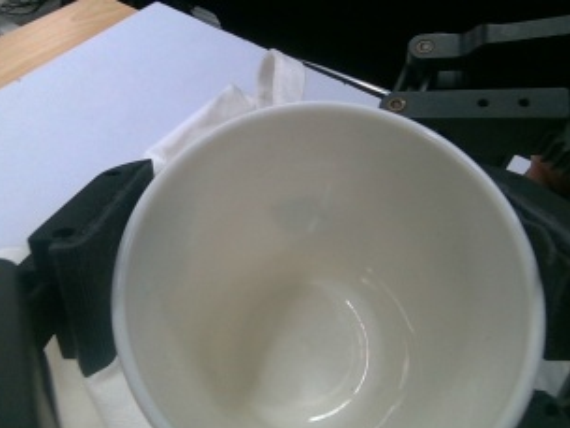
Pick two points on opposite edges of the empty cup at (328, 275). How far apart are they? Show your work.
Real span ≈ 7.9 cm
Edge pixels: (114, 275), (537, 275)
Apparent span = 537 − 114 = 423 px
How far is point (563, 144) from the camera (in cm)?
10.9
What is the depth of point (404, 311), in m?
0.104
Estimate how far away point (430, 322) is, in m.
0.097
